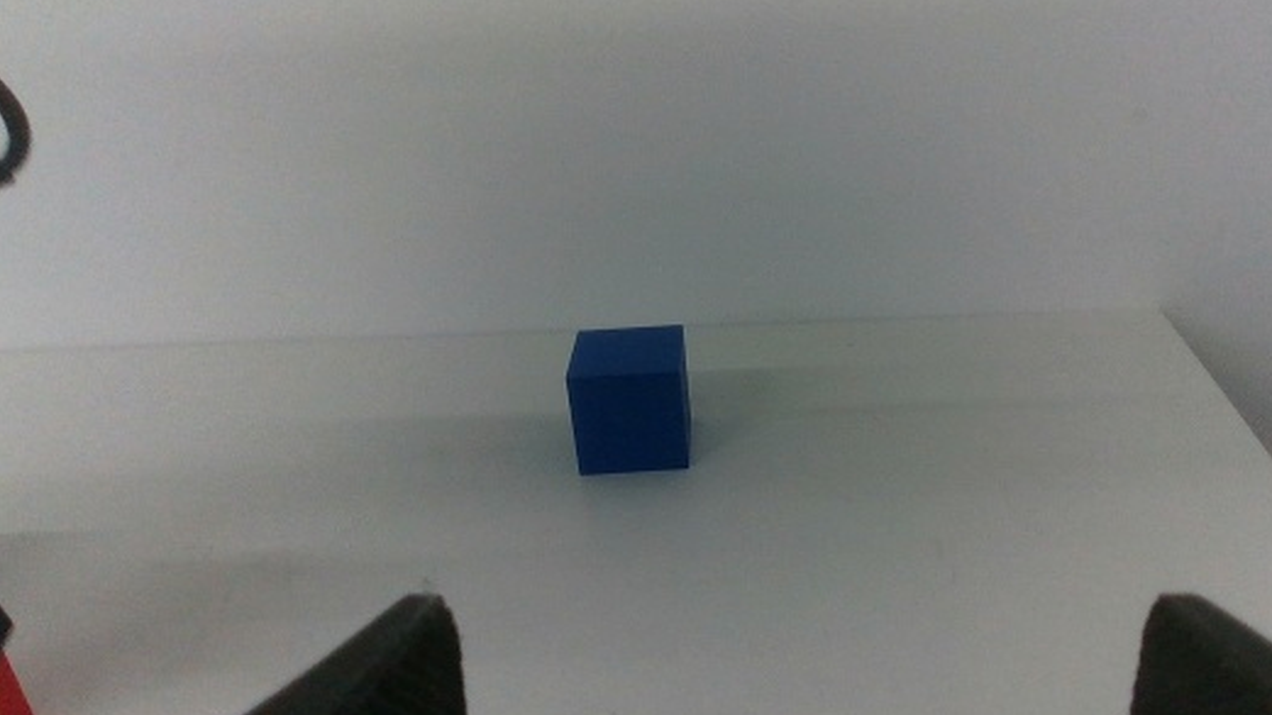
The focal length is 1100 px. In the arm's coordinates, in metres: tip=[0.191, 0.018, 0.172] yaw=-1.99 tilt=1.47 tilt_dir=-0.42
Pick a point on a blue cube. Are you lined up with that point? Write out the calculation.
Blue cube: at (628, 398)
Spot straight below the gripper: below the picture
Gap right in the picture ≈ -0.060 m
Gap up in the picture ≈ 0.343 m
Picture right, in the arm's axes = (cos(yaw), sin(yaw)) = (cos(-1.99), sin(-1.99)) = (-0.407, -0.913)
Picture up, in the arm's axes = (-sin(yaw), cos(yaw)) = (0.913, -0.407)
Move = gap right * picture right + gap up * picture up = -0.060 * (-0.407, -0.913) + 0.343 * (0.913, -0.407) = (0.338, -0.085) m
Goal = tip + move = (0.191, 0.018) + (0.338, -0.085) = (0.529, -0.067) m
Distance to move = sqrt(0.338^2 + (-0.085)^2) = 0.349 m
Lined up (within 0.02 m)? 0.349 >= 0.02, so no
